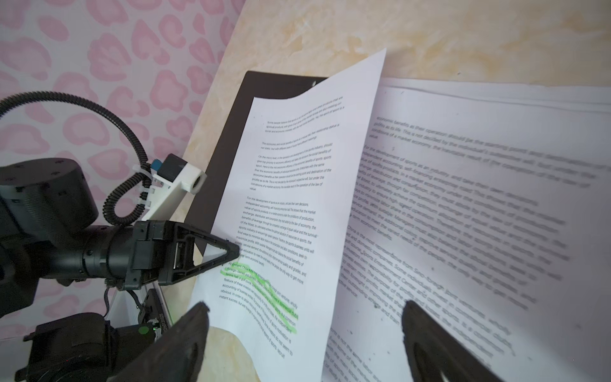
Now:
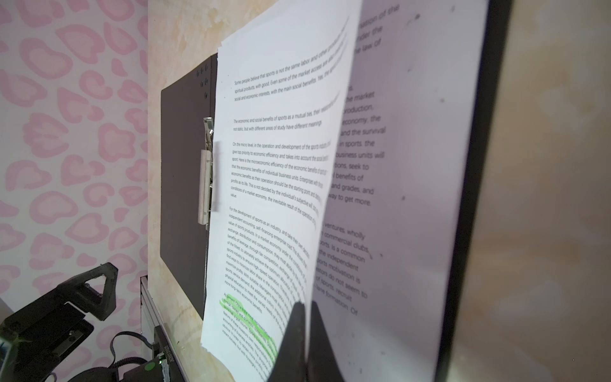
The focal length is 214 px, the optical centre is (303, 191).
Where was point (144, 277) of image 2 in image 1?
hidden
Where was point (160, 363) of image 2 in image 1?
[154, 330]
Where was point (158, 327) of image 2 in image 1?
[154, 289]
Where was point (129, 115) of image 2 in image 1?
[190, 71]
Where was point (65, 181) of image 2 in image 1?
[109, 109]
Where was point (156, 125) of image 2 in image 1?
[223, 96]
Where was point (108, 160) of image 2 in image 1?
[155, 105]
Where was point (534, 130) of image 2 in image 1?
out of view
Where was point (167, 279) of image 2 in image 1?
hidden
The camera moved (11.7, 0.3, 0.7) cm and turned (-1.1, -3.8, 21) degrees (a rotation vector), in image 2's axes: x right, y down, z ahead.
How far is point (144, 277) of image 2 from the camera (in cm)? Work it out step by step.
In image 1: hidden, so can't triangulate
Depth by eye: about 61.2 cm
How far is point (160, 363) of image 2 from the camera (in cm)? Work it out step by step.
In image 1: (154, 330)
Lens distortion: small, but non-square pixels can throw off triangulation
Depth by eye: about 37.6 cm
